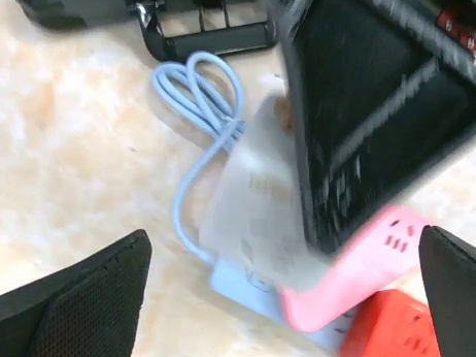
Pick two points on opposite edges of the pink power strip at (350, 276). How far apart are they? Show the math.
Actual span ≈ 13.0 cm
Opposite edges: (291, 324), (424, 218)
Span in pixels = sqrt((424 - 291)^2 + (324 - 218)^2) = 170 px
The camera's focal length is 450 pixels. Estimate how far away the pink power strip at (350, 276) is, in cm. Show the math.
Distance from the camera = focal length * actual span / span in pixels = 450 * 13.0 / 170 = 34.4 cm
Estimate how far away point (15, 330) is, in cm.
7.1
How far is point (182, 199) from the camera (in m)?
0.392
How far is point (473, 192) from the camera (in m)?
0.432
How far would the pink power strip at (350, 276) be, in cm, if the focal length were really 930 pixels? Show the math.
Distance from the camera = focal length * actual span / span in pixels = 930 * 13.0 / 170 = 71.1 cm
